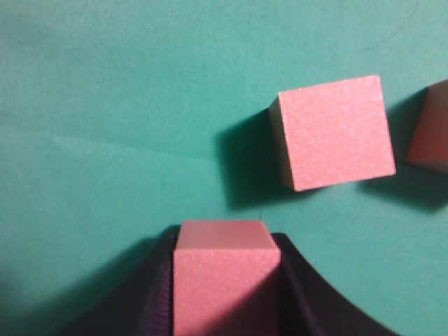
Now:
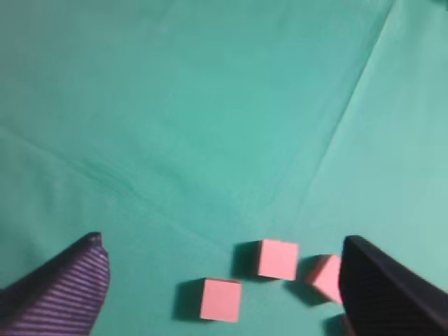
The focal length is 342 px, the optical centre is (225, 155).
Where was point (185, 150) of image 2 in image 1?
out of view
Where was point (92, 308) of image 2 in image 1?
on the gripper
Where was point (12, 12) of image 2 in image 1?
out of view
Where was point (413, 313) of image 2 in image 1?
on the gripper
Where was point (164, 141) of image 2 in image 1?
out of view
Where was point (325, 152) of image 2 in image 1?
out of view
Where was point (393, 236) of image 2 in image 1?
out of view
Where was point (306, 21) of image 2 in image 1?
out of view
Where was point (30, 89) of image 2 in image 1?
out of view
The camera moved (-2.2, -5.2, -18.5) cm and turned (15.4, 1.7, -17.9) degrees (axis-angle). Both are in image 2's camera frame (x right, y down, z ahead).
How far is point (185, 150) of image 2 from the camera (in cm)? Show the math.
In image 1: out of view, so can't triangulate
Depth ≈ 33.9 cm
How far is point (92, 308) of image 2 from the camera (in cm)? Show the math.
In image 1: it moves with the camera, so can't triangulate
Depth ≈ 10.3 cm
